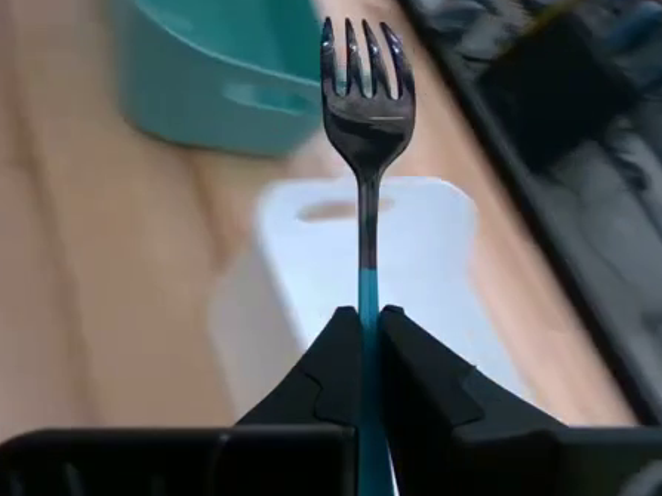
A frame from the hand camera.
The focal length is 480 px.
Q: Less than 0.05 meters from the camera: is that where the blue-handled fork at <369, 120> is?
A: no
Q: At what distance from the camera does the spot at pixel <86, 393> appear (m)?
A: 0.193 meters
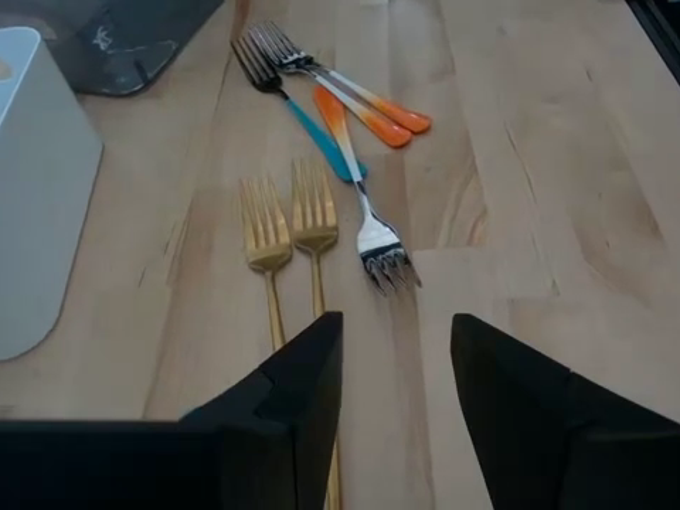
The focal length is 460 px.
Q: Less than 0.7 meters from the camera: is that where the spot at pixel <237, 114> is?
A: yes
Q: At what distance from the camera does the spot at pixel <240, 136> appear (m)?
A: 0.335 meters
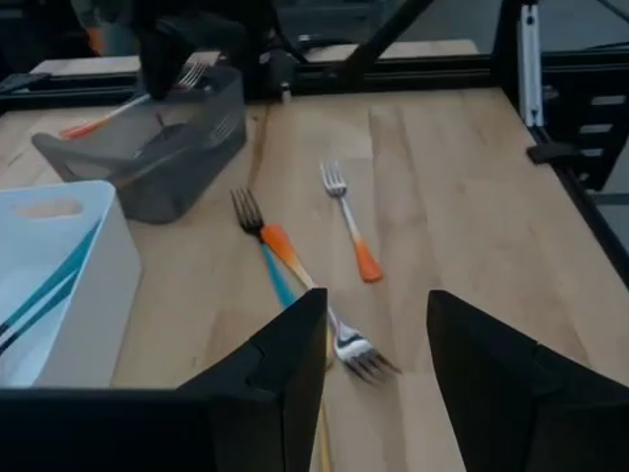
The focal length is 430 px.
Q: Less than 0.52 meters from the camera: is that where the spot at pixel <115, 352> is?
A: yes
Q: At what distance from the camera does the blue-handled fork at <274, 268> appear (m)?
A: 0.380 meters
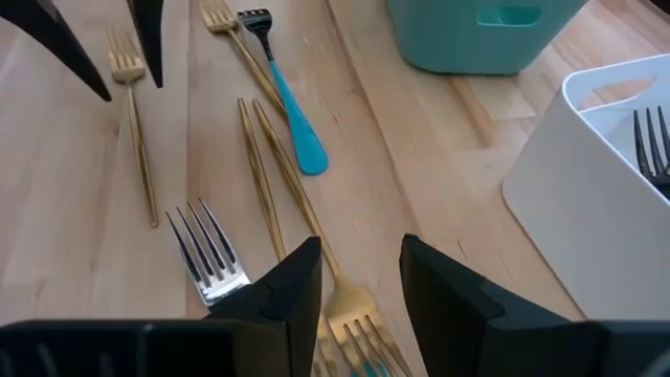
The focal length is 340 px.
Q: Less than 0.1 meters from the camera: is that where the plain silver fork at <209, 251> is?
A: no
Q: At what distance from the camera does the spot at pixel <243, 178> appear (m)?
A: 0.221 meters
